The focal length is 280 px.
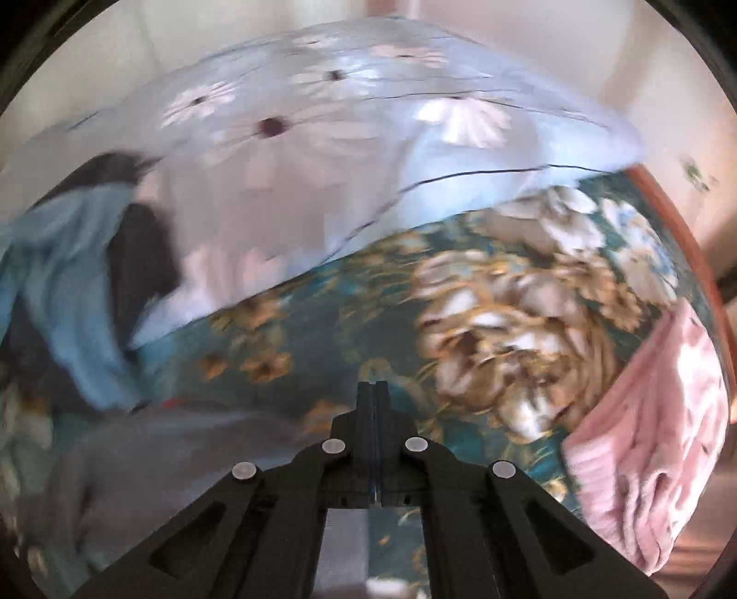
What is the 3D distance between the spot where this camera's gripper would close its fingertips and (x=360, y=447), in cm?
5.1

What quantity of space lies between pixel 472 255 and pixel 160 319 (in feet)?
1.003

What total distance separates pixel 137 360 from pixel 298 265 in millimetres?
190

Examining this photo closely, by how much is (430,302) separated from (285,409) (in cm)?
15.0

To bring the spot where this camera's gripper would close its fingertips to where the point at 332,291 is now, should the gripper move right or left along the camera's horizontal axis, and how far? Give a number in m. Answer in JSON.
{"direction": "left", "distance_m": 0.031}

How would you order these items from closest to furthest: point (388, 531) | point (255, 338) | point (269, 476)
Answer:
point (269, 476)
point (388, 531)
point (255, 338)

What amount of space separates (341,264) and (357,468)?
20.2cm

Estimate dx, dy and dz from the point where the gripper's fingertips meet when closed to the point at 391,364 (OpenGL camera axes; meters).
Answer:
(0.018, -0.003, -0.095)

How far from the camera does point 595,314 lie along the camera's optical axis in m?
0.244

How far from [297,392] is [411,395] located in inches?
3.51

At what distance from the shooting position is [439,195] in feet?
0.827

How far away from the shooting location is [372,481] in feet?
0.226

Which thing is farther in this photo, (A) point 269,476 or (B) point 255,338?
(B) point 255,338

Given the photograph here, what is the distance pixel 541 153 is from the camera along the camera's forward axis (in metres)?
0.265

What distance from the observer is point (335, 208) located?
23.7 cm

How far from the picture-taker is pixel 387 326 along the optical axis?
0.236 m

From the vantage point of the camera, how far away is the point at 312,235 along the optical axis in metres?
0.238

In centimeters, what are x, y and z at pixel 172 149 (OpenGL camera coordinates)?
(-22.3, 19.0, -22.7)

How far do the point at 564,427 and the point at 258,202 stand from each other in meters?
0.345

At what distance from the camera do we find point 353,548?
0.154 m

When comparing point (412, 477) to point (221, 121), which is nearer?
point (412, 477)

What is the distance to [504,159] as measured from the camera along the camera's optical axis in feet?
0.838

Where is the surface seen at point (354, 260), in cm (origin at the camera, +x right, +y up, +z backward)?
(-1.1, 5.0, -25.4)

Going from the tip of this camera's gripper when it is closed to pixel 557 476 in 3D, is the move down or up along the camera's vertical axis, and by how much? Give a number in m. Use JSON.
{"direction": "down", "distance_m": 0.113}

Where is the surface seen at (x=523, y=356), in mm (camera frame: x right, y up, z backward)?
(143, -38, -229)

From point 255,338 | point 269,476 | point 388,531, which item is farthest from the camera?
point 255,338

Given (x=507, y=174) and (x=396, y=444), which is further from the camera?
(x=507, y=174)
